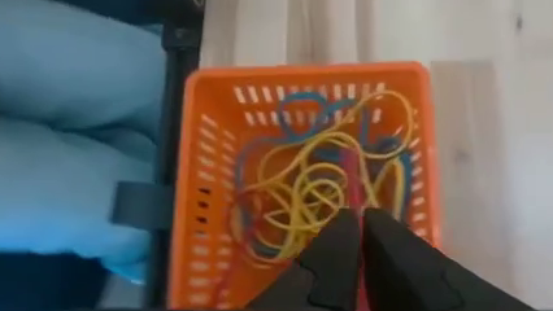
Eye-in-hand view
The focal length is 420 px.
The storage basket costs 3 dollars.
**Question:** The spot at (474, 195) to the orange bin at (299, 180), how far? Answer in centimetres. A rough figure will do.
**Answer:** 10 cm.

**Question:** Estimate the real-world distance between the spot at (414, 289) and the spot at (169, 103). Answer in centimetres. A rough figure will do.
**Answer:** 22 cm.

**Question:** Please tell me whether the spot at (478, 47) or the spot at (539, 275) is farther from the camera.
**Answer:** The spot at (478, 47).

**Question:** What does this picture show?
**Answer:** It shows a dark gripper over an orange plastic basket of tangled, colourful cords on a wooden surface.

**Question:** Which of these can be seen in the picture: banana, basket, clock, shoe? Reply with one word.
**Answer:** Basket

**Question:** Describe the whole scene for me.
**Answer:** An orange plastic basket with slotted sides sits on a light wooden surface, holding a tangle of yellow, blue and red cords. Dark gripper parts reach in from the bottom of the picture. On the left there is something light blue and a dark vertical bar.

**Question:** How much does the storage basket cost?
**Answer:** 3 dollars

